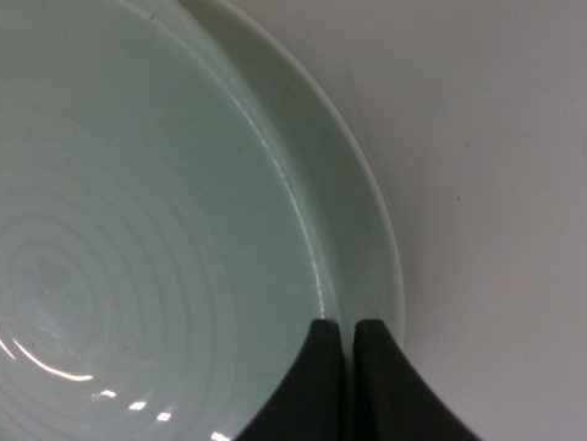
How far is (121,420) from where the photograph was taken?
17.5cm

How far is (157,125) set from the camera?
0.147 m

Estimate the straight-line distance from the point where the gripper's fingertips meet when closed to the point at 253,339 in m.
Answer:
0.043

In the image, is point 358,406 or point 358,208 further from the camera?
point 358,208

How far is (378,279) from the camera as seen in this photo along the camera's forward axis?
17.1 centimetres

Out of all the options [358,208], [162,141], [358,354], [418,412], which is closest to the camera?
[418,412]

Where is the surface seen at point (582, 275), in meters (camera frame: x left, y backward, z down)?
(-0.087, -0.163, 0.016)

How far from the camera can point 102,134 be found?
5.93 inches

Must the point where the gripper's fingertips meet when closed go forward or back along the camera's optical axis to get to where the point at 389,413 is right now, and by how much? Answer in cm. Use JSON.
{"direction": "back", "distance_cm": 3.7}

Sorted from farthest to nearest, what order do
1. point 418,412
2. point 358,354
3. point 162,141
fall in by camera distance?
point 162,141, point 358,354, point 418,412

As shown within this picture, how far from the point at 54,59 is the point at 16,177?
0.038m

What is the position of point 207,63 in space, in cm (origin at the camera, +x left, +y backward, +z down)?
(2.4, -15.4, -4.3)

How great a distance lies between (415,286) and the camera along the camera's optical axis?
182 millimetres

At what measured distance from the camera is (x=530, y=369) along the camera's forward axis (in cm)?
17.6

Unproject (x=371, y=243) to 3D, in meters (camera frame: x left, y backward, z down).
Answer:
(-0.024, -0.170, 0.007)

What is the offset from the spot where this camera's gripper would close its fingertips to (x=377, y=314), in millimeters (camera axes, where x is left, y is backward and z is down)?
(-15, -54, -2)

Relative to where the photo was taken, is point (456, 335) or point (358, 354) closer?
point (358, 354)

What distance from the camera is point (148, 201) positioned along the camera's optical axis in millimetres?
151

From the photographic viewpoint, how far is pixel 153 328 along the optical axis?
163 millimetres

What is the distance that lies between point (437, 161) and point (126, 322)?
0.105 metres

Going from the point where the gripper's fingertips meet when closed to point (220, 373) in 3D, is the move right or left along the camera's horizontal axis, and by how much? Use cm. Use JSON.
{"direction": "left", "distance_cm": 3.2}

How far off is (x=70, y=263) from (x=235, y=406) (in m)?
0.065

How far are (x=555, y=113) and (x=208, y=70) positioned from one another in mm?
98

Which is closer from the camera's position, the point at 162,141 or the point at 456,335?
the point at 162,141

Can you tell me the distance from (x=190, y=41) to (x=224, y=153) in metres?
0.033

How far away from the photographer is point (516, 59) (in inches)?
6.07
